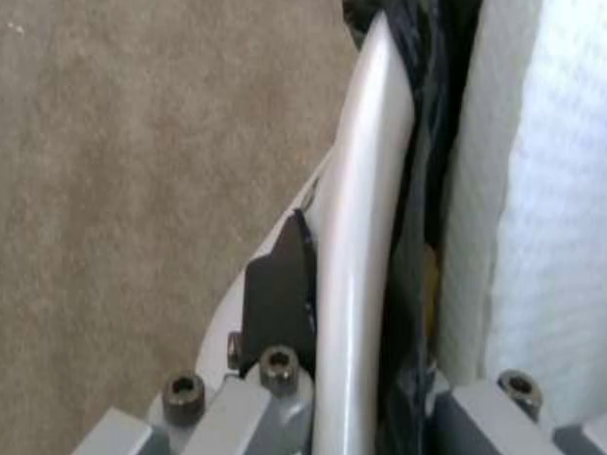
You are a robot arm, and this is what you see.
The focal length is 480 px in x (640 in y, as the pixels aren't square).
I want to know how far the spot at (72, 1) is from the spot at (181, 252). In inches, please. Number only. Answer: 12.3
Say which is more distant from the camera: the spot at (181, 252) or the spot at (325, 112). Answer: spot at (325, 112)
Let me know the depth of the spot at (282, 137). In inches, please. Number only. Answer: 27.3
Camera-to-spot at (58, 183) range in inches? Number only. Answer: 21.1
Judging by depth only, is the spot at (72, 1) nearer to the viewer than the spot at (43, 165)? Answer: No
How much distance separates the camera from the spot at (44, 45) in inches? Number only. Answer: 23.5
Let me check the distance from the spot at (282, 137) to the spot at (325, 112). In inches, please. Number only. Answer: 3.5
